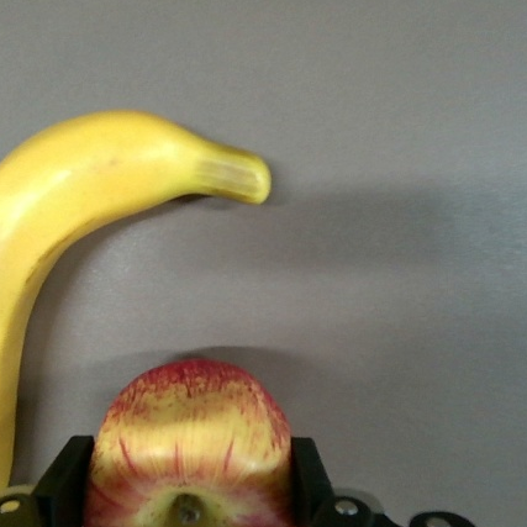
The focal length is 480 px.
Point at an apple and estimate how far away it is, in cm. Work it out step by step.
Pixel: (188, 491)
Opposite edges: (89, 472), (289, 472)
Span in the image = 289 - 89 = 200 px
Real span ~ 5.8 cm
Distance = focal length * real span / span in the image = 480 * 5.8 / 200 = 13.9 cm
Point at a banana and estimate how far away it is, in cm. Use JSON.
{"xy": [98, 168], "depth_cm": 15.5}
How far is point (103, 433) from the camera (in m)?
0.143
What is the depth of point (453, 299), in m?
0.189
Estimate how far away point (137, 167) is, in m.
0.157
